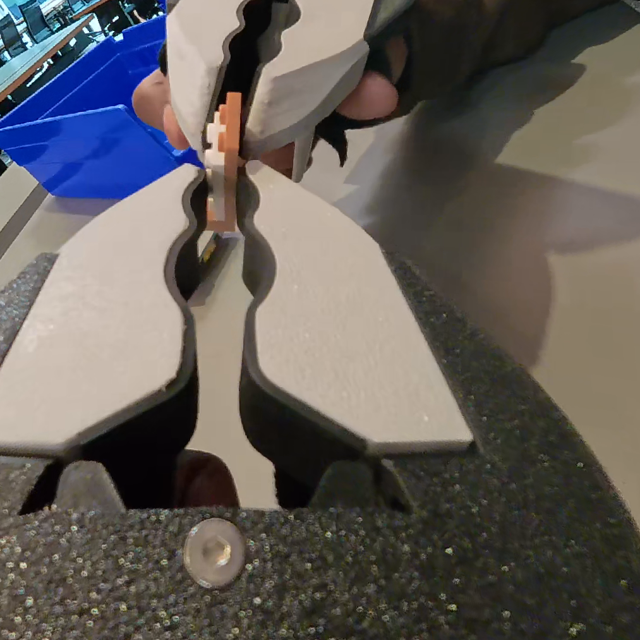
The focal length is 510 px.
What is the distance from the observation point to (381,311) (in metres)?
0.09

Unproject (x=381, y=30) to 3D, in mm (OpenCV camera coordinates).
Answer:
(20, -92, 152)

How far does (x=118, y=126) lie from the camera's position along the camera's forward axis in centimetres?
33.4

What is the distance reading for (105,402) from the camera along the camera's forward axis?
0.224ft

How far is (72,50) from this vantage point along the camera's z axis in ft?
8.36

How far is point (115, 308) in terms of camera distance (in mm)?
80

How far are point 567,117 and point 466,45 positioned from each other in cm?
6.8

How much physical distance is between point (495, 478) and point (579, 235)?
20.5cm

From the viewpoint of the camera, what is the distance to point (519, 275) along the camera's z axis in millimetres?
243

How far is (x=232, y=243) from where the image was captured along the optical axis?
1.111 feet

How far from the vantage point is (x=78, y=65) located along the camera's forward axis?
20.72 inches

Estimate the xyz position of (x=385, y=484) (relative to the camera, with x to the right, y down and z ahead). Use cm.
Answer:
(0.7, 1.8, 7.0)

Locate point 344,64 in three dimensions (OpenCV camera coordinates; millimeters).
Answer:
(7, -76, 141)

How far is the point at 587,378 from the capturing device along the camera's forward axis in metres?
0.21
